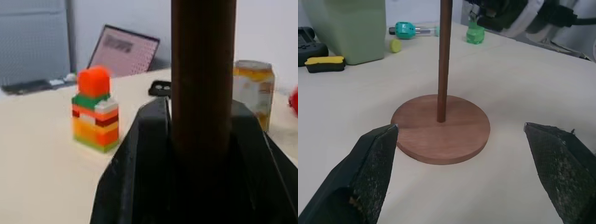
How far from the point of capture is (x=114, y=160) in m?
0.070

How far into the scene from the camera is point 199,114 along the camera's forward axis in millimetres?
66

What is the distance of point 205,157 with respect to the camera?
0.068 metres

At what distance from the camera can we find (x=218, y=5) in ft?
0.200

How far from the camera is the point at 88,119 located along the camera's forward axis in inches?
17.68

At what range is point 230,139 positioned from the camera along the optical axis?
0.072 m

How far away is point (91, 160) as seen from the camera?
1.441ft

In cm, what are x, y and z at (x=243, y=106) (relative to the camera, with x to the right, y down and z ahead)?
(2.4, -0.1, 8.3)

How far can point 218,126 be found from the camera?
0.220 ft

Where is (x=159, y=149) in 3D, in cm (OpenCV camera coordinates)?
(0.2, 0.8, 6.9)

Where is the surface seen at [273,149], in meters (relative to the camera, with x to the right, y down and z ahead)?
(0.026, 0.008, 0.070)

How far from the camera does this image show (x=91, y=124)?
45.0cm

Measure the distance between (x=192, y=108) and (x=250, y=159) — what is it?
15 millimetres

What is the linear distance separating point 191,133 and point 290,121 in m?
0.558
